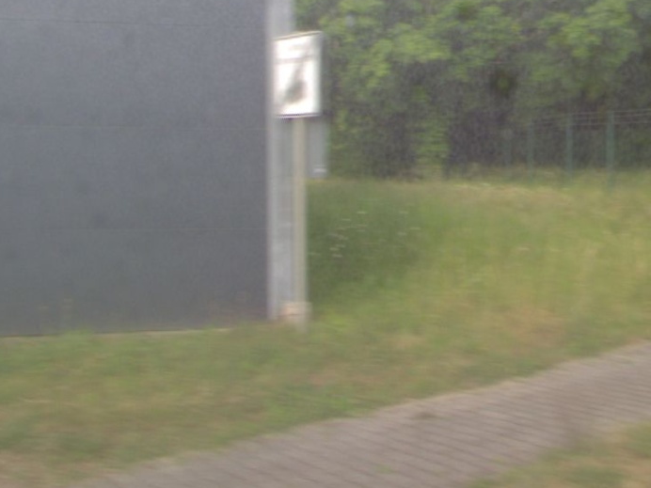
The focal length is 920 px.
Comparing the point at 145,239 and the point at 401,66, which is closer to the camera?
the point at 145,239

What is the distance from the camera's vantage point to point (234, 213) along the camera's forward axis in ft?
25.6

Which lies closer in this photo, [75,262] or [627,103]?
[75,262]

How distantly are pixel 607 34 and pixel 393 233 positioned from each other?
1997 centimetres

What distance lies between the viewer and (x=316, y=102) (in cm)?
671

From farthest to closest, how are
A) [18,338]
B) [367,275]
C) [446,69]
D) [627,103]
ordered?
[627,103], [446,69], [367,275], [18,338]

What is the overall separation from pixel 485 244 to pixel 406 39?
19.5 metres

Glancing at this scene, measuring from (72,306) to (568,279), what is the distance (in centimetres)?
421

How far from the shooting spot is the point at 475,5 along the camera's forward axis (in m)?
29.3

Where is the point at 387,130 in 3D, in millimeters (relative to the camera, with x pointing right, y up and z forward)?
(2968, 5213, 43607)

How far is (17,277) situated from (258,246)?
188 cm

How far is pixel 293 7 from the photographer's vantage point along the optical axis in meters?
7.69

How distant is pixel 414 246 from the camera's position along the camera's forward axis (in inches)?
400

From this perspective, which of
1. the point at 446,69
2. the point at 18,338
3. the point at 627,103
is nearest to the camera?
the point at 18,338

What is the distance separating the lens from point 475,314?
784cm

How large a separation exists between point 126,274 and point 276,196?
1.34m

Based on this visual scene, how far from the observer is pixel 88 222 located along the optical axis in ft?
25.2

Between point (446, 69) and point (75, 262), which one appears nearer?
point (75, 262)

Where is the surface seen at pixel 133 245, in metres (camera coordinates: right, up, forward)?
(-1.53, 0.00, 7.72)

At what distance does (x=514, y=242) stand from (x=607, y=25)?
67.9 feet

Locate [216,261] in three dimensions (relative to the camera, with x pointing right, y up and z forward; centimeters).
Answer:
(-87, -14, 781)

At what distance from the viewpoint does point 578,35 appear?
27.6 meters

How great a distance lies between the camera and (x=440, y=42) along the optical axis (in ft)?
104
